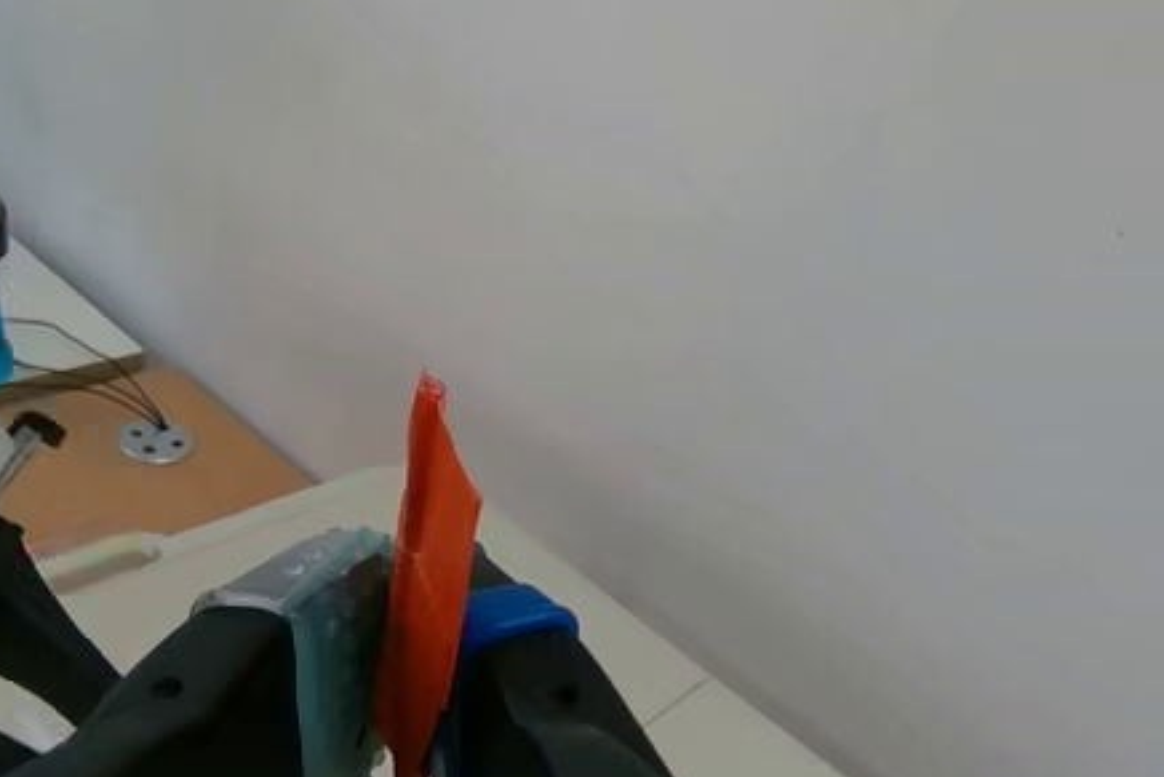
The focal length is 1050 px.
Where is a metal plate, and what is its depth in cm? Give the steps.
Position in the image: (148, 444)
Edges: (118, 443), (190, 443)
Size in pixels = 190 - 118 = 72 px
Real size ≈ 7.1 cm
Distance = focal length · real size / size in pixels = 1050 · 7.1 / 72 = 103.5 cm
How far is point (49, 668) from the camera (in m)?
0.28
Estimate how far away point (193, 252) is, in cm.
110.6
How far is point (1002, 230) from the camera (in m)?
0.59
